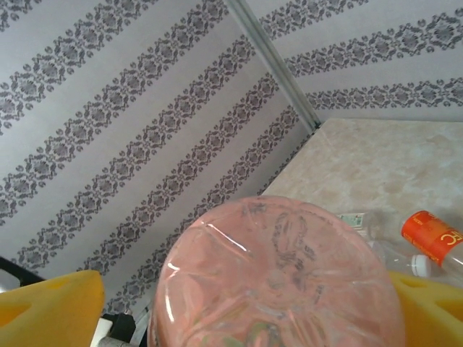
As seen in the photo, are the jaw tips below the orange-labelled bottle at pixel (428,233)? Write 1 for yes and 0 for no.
1.
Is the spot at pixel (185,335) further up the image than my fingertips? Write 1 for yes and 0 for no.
0.
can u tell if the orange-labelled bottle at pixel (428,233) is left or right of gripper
I'm going with right.
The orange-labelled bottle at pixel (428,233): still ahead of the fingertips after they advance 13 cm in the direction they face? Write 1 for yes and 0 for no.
1
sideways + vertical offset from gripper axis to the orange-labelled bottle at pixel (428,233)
You'd move 29.9 cm to the right and 19.0 cm down.
